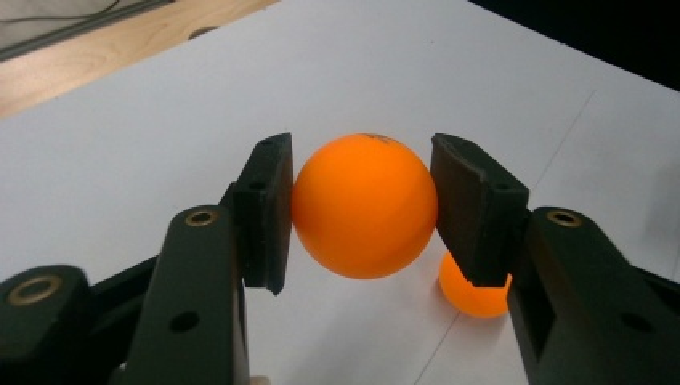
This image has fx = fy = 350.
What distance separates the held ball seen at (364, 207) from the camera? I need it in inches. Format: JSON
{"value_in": 3.4}
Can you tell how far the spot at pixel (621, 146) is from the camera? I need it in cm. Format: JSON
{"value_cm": 28.4}
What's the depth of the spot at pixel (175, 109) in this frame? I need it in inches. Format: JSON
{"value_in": 9.8}
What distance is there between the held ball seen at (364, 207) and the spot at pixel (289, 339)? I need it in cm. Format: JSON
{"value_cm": 11.0}
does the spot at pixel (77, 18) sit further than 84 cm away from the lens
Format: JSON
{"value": true}
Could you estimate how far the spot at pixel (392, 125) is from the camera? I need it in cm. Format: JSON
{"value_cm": 26.5}
